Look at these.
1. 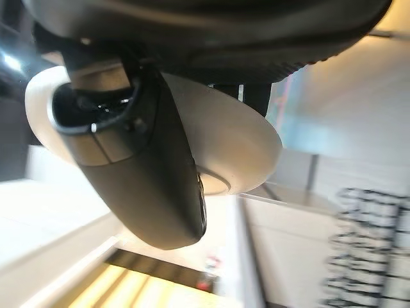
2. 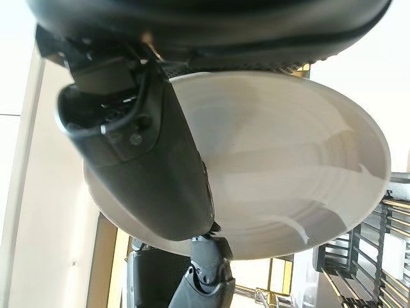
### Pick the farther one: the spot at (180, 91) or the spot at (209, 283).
the spot at (209, 283)

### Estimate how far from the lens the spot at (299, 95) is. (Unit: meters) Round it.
~0.08 metres

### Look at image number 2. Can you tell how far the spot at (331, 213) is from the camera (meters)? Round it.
~0.14 metres

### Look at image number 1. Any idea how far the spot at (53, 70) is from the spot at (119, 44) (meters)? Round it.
~0.06 metres

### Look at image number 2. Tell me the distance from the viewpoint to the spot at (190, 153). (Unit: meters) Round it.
~0.07 metres

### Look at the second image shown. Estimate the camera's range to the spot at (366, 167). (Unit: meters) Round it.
~0.11 metres

